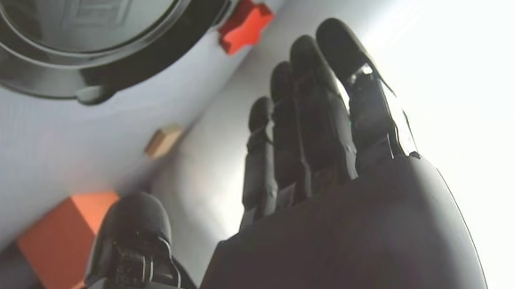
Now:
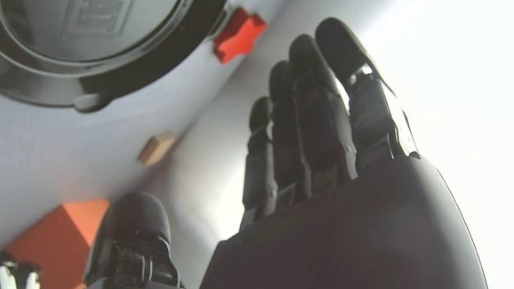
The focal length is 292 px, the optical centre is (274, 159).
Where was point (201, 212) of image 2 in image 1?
[207, 206]
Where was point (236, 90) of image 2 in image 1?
[242, 82]
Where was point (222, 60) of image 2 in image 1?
[228, 51]
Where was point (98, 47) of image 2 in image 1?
[100, 37]
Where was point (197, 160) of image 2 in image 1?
[204, 153]
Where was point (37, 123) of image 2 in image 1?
[41, 115]
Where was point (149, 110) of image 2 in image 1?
[155, 103]
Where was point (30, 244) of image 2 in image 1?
[39, 235]
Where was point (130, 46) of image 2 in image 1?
[132, 37]
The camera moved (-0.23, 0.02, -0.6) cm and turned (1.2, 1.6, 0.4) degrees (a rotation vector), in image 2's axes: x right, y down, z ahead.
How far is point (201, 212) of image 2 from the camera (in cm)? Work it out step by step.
Same point in image 1: (207, 206)
Lens distortion: small
With the camera's turn undone = (207, 206) rotated by (-1.2, -1.6, -0.4) degrees = (198, 213)
Parallax in x = 198 - 201 = -3 px, too small to triangulate
Estimated depth ≈ 51.4 cm
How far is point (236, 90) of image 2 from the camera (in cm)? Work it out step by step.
Same point in image 1: (242, 82)
Lens distortion: small
With the camera's turn undone = (242, 82) rotated by (-1.2, -1.6, -0.4) degrees = (233, 89)
Parallax in x = 233 - 236 = -3 px, too small to triangulate
Estimated depth ≈ 39.8 cm
